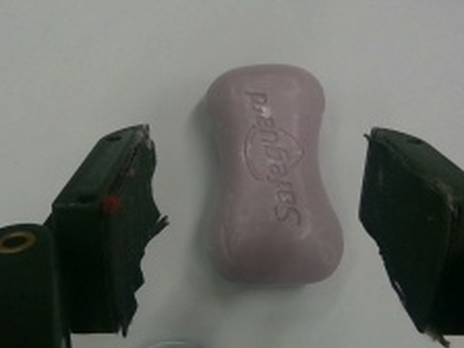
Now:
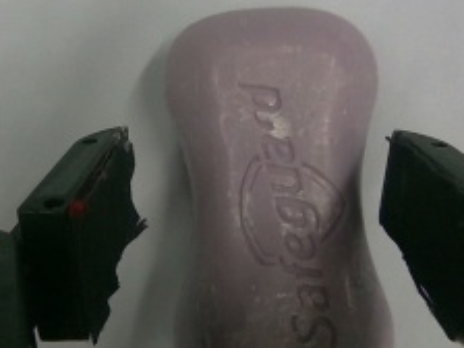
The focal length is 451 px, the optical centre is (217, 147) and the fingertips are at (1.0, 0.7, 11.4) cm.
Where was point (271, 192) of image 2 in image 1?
[261, 143]
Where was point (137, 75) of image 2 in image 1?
[189, 112]
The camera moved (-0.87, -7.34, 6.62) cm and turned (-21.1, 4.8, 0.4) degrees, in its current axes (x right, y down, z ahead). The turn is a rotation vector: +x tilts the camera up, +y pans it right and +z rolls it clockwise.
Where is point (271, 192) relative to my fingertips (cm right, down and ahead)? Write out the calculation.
Match in image 1: (261, 143)
Lens distortion: small
Corrected for the turn = (261, 143) rotated by (21.1, -4.8, -0.4) degrees = (224, -31)
Disparity in y = -31 - 192 = -223 px
Pixels from centre = -31 - 147 = -178 px
Depth = (focal length * move down - pixels from centre * move ahead) / disparity = (451 * (-7.34) - (-178) * 6.62) / (-223) = (-3310.34 - (-1178.36)) / (-223) = -2131.98 / (-223) = 9.6 cm
Right of the camera = (x - centre x) * depth / focal length = (271 - 217) * 9.6 / 451 = 1.1 cm
Down from the camera = (y - centre y) * depth / focal length = (192 - 147) * 9.6 / 451 = 1.0 cm
Offset = (right, down, depth) - fingertips = (1.1, 1.0, 9.6) - (1.0, 0.7, 11.4) = (0.1, 0.3, -1.8) cm
Is that point where the fingertips would close? yes
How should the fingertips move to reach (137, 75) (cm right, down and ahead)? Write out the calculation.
Match in image 1: (189, 112)
Lens distortion: small
Corrected for the turn = (189, 112) rotated by (21.1, -4.8, -0.4) degrees = (144, -69)
Disparity in y = -69 - 75 = -144 px
Pixels from centre = -69 - 147 = -216 px
Depth = (focal length * move down - pixels from centre * move ahead) / disparity = (451 * (-7.34) - (-216) * 6.62) / (-144) = (-3310.34 - (-1429.92)) / (-144) = -1880.42 / (-144) = 13.1 cm
Right of the camera = (x - centre x) * depth / focal length = (137 - 217) * 13.1 / 451 = -2.3 cm
Down from the camera = (y - centre y) * depth / focal length = (75 - 147) * 13.1 / 451 = -2.1 cm
Offset = (right, down, depth) - fingertips = (-2.3, -2.1, 13.1) - (1.0, 0.7, 11.4) = (-3.3, -2.8, 1.7) cm
Is that point where the fingertips would close? no
